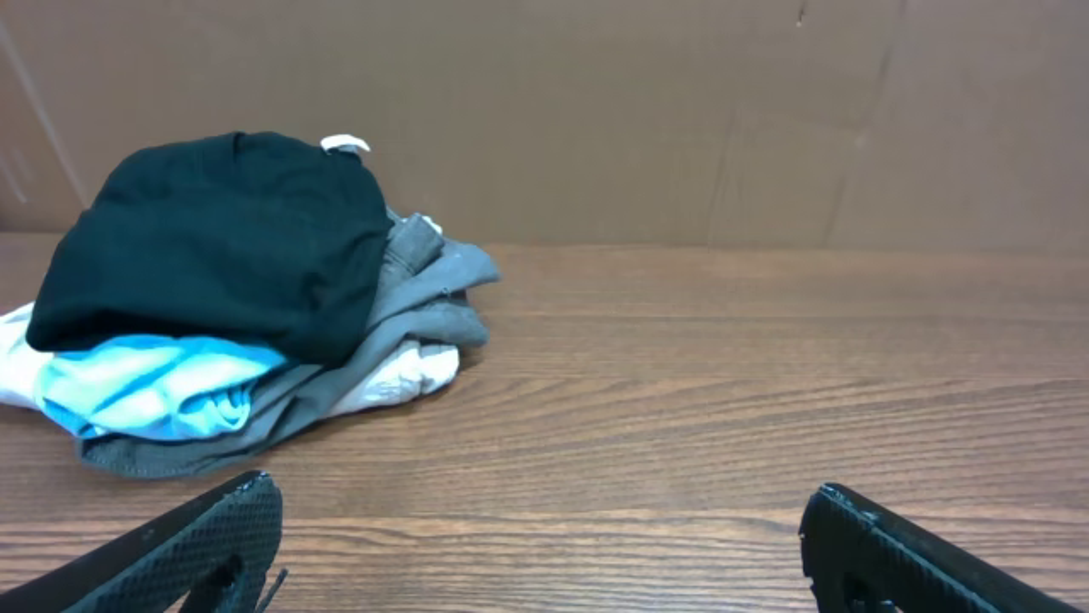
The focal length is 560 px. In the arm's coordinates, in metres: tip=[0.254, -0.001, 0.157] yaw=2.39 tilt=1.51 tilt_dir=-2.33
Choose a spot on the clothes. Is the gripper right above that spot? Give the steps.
Clothes: pixel (222, 239)
Spot straight below the gripper: below the image
Offset right in the image ≈ -0.181 m
Offset up in the image ≈ 0.224 m
Image right, in the arm's axes = (cos(yaw), sin(yaw)) = (cos(2.39), sin(2.39)) = (-0.731, 0.683)
Image up, in the arm's axes = (-sin(yaw), cos(yaw)) = (-0.683, -0.731)
Move = offset right * image right + offset up * image up = -0.181 * (-0.731, 0.683) + 0.224 * (-0.683, -0.731) = (-0.021, -0.287) m
Target = tip + move = (0.254, -0.001) + (-0.021, -0.287) = (0.233, -0.288) m
Length of the move = sqrt((-0.021)^2 + (-0.287)^2) = 0.288 m
Lined up (within 0.02 m)? 0.288 >= 0.02, so no
